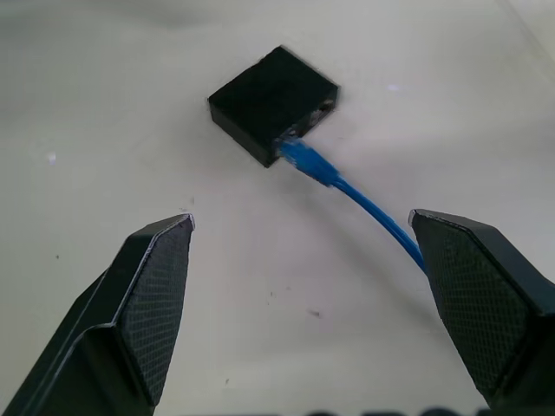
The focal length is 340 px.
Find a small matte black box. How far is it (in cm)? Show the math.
Position in the image: (280, 97)
Edge pixels: (232, 137), (311, 68)
Size in the image = √((311 − 232)² + (137 − 68)²) = 105 px
Physical size ≈ 5.6 cm
Distance = focal length × physical size ÷ size in the image = 340 × 5.6 ÷ 105 = 18.1 cm
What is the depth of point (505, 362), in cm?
6.4
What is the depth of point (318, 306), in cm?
14.3
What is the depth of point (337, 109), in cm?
18.9
